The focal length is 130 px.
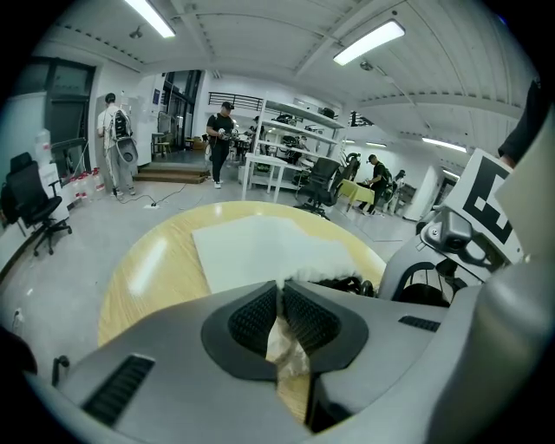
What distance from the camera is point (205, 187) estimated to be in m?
2.43

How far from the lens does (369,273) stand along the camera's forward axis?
29.1 cm

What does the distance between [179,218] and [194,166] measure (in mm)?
3321

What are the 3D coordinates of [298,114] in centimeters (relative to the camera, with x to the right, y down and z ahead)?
(46.0, -245.3, 258.5)

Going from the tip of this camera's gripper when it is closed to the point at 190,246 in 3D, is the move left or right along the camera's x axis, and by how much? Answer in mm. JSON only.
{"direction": "left", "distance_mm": 182}

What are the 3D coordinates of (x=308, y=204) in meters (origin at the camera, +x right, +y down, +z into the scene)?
(0.550, -0.287, 2.431)

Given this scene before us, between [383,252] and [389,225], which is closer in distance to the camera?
[383,252]

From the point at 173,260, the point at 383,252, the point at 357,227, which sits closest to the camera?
the point at 173,260

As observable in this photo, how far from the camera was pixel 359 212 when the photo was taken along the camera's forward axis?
334.6 cm

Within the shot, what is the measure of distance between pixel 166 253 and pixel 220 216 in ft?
0.58

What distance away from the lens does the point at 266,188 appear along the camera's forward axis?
10.530 ft

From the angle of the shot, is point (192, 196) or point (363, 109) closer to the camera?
point (192, 196)

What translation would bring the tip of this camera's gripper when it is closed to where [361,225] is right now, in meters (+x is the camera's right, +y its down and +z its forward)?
(1.771, 0.069, 2.470)

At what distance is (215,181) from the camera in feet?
8.69

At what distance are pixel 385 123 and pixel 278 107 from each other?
3.63m

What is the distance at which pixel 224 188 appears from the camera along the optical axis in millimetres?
2591

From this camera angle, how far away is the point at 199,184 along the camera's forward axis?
8.216 feet

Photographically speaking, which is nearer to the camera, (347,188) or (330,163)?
(330,163)

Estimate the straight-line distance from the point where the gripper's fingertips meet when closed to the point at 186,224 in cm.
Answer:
28.8

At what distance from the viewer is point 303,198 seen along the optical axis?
3061 mm

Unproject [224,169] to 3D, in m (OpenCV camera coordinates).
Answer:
(-1.746, -1.592, 3.861)

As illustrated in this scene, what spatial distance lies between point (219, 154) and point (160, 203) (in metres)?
1.51

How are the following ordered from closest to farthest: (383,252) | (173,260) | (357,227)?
(173,260)
(383,252)
(357,227)

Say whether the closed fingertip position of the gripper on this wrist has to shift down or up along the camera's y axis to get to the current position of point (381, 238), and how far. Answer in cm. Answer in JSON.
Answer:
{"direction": "down", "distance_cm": 33.7}

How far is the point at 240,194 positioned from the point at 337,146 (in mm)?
2908

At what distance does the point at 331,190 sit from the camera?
75.25 inches

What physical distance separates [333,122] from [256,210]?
10.805 ft
